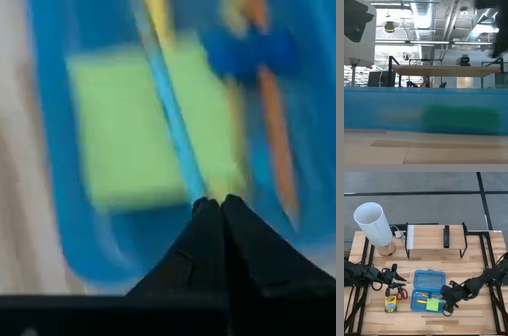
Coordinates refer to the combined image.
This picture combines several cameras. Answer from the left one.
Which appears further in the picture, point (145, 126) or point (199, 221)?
point (145, 126)

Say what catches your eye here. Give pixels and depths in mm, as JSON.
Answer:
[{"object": "teal pen", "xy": [173, 124], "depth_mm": 188}]

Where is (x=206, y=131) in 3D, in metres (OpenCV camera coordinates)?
(0.019, -0.018, 0.185)

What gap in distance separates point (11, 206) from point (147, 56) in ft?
0.399

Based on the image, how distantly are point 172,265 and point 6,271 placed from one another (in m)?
0.193

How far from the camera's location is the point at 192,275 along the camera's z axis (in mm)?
64

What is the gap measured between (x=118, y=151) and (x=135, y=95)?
0.029m

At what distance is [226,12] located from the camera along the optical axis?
0.686ft

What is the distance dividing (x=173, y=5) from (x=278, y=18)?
6.0cm

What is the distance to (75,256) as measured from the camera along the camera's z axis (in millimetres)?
220

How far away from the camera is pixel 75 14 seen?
0.232 metres

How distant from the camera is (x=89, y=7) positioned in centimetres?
23.1

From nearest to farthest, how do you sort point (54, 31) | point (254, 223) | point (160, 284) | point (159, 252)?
point (160, 284), point (254, 223), point (159, 252), point (54, 31)

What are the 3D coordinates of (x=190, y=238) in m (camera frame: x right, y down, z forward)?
(0.005, 0.014, 0.079)

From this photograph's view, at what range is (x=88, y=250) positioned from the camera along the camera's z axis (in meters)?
0.218

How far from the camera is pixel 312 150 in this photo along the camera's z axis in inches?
7.57

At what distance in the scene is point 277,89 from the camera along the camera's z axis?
196mm

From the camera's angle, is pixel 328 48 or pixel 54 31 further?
pixel 54 31
